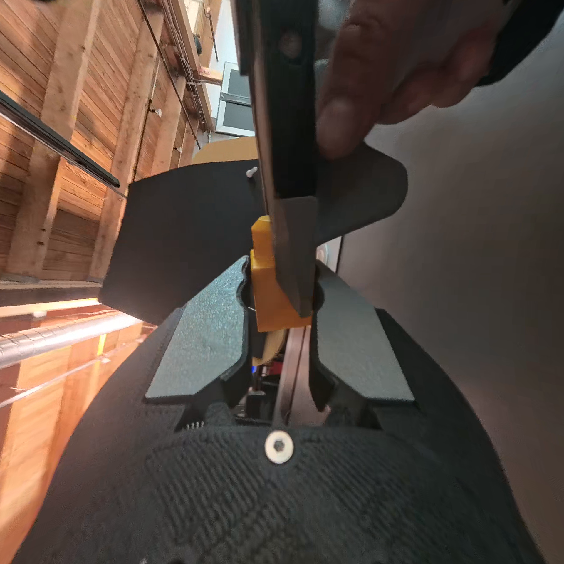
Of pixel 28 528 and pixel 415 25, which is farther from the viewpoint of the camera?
pixel 28 528

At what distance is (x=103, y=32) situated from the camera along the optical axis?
313.1 cm

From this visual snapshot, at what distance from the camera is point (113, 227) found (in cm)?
375.2

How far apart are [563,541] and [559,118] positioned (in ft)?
0.542

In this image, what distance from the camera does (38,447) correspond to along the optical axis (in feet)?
11.079

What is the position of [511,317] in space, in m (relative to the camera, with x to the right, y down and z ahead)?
(0.107, 0.017, 0.110)

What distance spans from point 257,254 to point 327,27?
0.101 metres

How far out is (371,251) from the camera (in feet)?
0.855

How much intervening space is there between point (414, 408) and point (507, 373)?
3.24 inches

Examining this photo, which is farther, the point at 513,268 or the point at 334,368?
the point at 513,268

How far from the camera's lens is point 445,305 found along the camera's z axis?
0.486 feet

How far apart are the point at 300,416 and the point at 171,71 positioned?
22.085 ft

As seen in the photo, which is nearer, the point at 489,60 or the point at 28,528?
the point at 489,60

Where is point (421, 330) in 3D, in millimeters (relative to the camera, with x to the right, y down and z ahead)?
(97, 34, 165)

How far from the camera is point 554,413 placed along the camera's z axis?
0.292ft

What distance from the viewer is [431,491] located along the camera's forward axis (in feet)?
0.144

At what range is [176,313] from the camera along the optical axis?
91mm

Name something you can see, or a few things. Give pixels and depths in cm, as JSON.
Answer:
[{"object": "round stud", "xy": [251, 173], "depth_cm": 35.0}]
